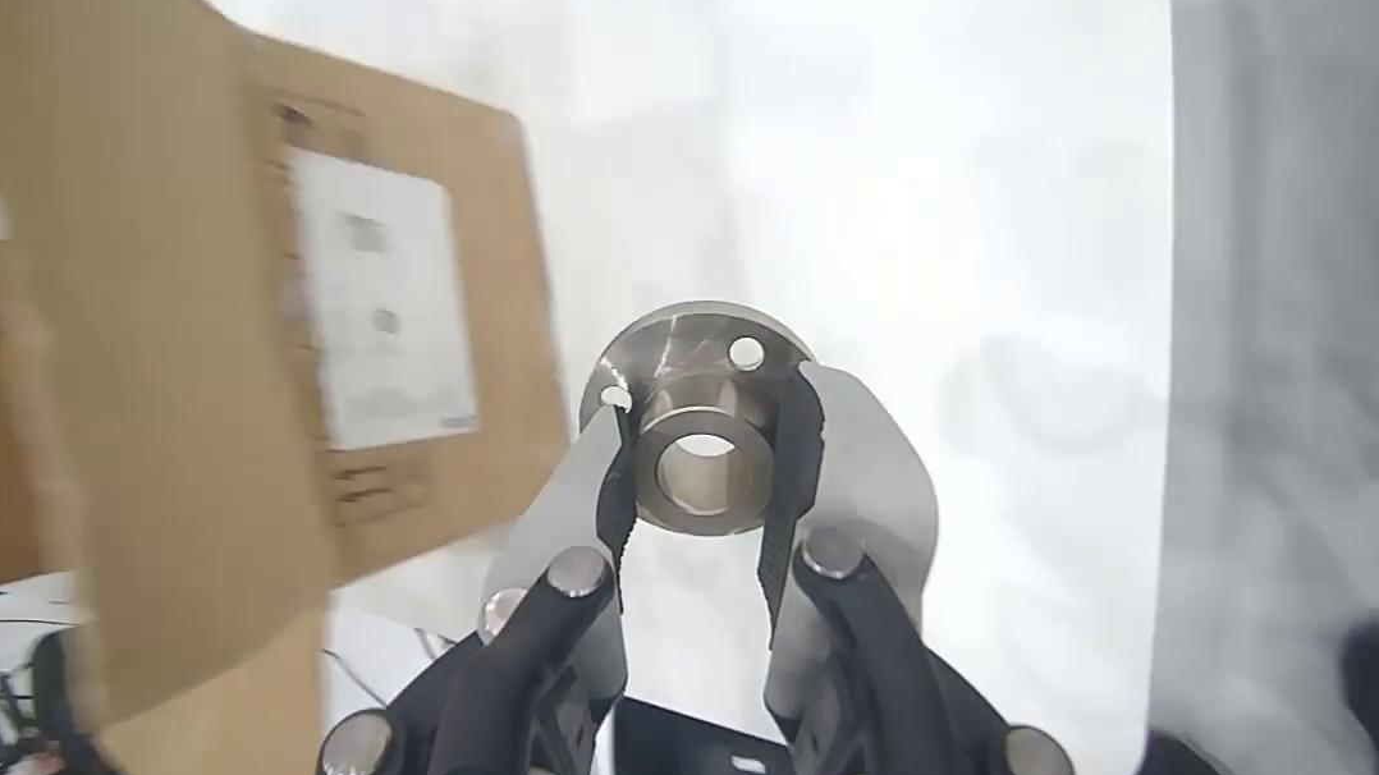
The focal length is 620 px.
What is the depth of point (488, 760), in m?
0.06
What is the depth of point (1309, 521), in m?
0.69
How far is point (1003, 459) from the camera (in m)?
0.26
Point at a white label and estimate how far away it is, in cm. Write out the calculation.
Pixel: (383, 298)
Edges: (364, 164), (403, 442)
Size in the image = sqrt((403 - 364)^2 + (442 - 164)^2) = 281 px
True size ≈ 13.0 cm
Distance = focal length * true size / size in the image = 620 * 13.0 / 281 = 28.7 cm
